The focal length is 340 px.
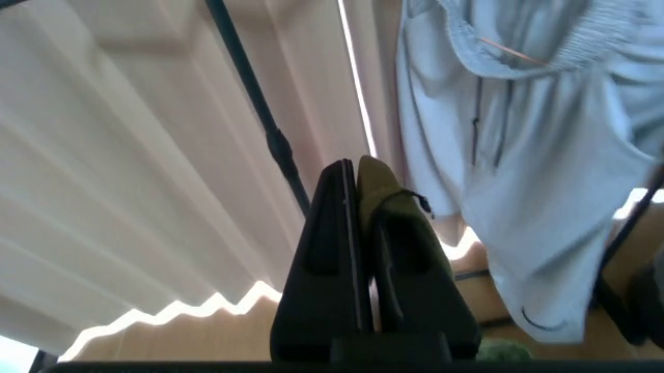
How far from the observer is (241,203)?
775mm

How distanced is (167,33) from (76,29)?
117 millimetres

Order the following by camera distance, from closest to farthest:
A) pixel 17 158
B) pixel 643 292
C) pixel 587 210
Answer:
pixel 587 210
pixel 17 158
pixel 643 292

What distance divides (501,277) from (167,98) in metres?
0.770

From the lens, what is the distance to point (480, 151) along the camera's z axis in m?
0.515

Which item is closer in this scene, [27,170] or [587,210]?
[587,210]

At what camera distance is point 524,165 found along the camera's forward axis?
46.1cm

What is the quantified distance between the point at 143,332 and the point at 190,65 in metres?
1.112

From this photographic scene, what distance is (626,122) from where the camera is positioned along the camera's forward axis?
30.7 cm

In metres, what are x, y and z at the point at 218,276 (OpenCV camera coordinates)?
(-0.348, 0.277, 1.030)

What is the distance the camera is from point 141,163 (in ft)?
2.124

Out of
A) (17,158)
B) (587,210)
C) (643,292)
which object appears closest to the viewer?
(587,210)

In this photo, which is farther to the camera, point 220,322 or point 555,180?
point 220,322

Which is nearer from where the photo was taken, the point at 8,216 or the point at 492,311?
the point at 8,216

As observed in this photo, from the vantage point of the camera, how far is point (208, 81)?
1.773 feet

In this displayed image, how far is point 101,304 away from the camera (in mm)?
1102

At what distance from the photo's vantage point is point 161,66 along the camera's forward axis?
515mm

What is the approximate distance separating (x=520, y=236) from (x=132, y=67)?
64.1 cm

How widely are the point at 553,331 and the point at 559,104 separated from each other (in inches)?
21.00

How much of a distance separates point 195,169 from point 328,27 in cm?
38.5

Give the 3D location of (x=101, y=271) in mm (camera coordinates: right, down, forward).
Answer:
(-656, 246, 947)

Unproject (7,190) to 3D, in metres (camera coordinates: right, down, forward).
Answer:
(-0.654, 0.010, 0.671)

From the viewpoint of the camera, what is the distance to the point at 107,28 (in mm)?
462
